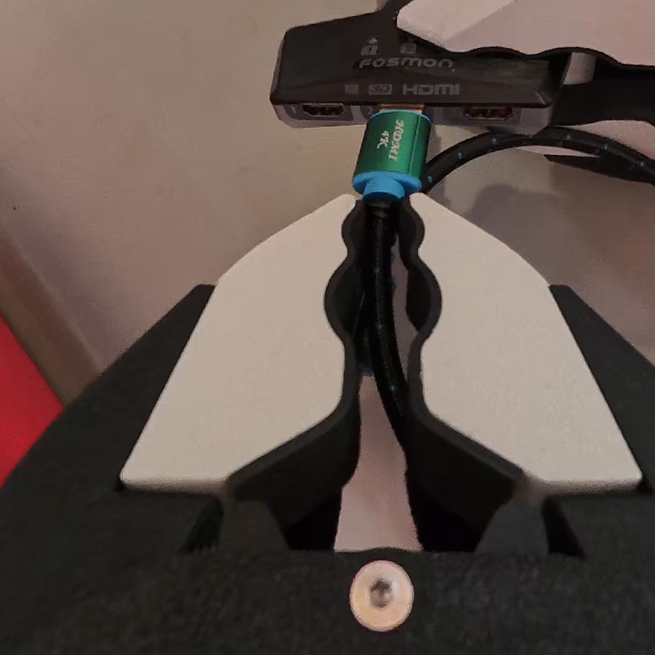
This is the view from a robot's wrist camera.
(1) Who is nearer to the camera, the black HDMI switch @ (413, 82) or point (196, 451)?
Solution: It looks like point (196, 451) is nearer.
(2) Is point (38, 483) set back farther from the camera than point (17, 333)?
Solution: no
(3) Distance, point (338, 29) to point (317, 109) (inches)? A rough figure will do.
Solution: roughly 1 in
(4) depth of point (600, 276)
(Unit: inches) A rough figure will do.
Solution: That's 11 in.
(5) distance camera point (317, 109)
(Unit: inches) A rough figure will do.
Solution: It's about 6 in away.
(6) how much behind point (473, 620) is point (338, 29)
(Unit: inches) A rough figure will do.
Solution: 4 in behind.
